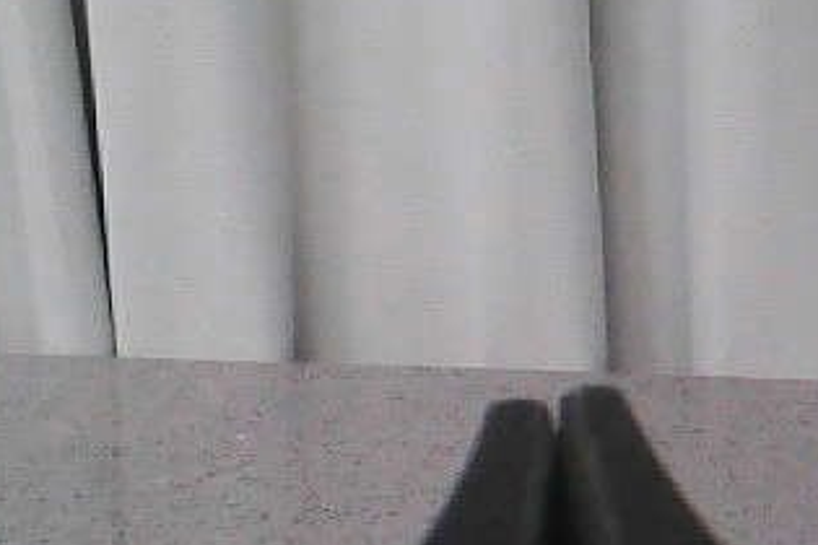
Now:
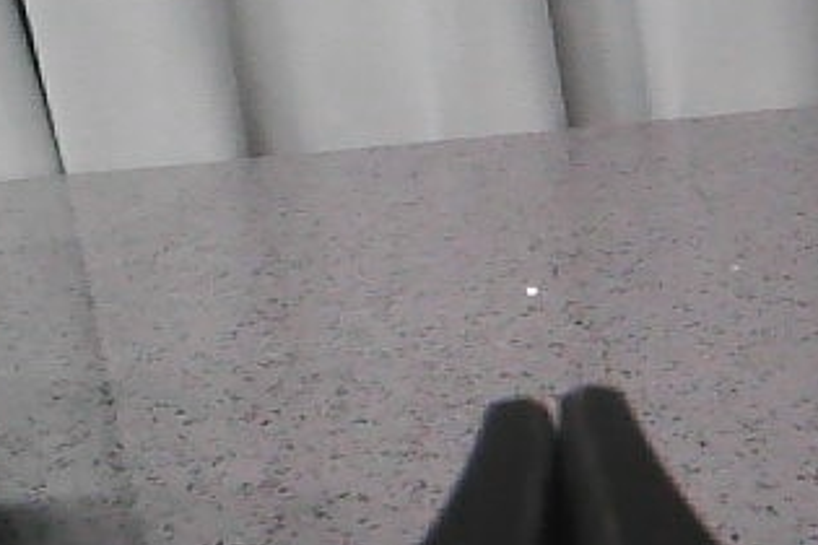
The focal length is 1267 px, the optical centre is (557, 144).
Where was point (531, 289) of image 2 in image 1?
out of view
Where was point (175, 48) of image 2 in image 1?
[240, 249]
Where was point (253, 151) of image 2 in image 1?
[300, 357]
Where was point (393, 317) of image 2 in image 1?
out of view
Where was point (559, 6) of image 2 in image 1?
[614, 251]
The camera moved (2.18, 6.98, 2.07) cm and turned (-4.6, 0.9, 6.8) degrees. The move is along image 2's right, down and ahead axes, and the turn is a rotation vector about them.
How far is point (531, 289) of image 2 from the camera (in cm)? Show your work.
Same point in image 1: out of view, so can't triangulate
Depth ≈ 45.3 cm
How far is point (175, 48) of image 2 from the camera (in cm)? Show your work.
Same point in image 1: (240, 249)
Lens distortion: small
With the camera's turn undone = (240, 249) rotated by (4.6, -0.9, -6.8) degrees = (229, 185)
Disparity in y = 185 - 48 = 137 px
Pixels from centre = 185 - 144 = 41 px
Depth = (focal length × move down - pixels from centre × move ahead) / disparity = (1267 × 6.98 - 41 × 2.07) / 137 = (8843.66 - 84.87) / 137 = 8758.79 / 137 = 63.9 cm
